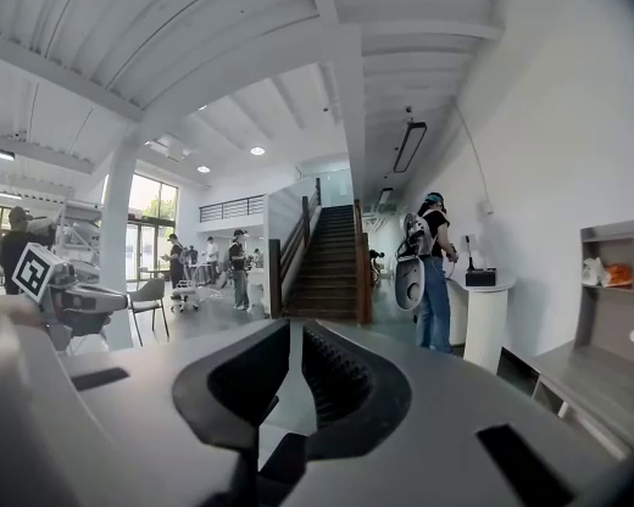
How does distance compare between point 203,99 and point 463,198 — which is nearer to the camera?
point 203,99

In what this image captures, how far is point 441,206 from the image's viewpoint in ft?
5.315

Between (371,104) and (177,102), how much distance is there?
193.7 cm

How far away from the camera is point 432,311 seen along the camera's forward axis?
5.041 feet

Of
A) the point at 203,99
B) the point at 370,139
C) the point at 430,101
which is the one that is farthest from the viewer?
the point at 370,139

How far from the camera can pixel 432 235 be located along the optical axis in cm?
150.5

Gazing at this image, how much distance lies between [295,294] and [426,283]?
233.9 centimetres

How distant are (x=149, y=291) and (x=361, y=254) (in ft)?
8.976

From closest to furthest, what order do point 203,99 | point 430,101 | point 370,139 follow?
point 203,99 < point 430,101 < point 370,139

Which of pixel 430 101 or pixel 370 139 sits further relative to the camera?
pixel 370 139

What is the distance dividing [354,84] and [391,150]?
5.618ft

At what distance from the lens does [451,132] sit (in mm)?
1705

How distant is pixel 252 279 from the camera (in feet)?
10.190

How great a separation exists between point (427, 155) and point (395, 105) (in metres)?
1.389

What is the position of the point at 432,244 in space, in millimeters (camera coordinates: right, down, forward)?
(999, -63, 1483)

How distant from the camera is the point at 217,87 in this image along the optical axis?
97.8 centimetres

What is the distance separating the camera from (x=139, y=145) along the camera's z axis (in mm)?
1329

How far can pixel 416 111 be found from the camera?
1.671 m

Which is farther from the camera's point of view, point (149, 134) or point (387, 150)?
point (387, 150)

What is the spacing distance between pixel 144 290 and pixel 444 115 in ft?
13.377

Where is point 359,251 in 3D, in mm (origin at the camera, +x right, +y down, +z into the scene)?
(602, -22, 2627)

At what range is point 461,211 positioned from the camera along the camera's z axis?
1941 millimetres

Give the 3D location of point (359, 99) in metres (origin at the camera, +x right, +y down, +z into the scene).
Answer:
(0.398, -1.327, 1.284)
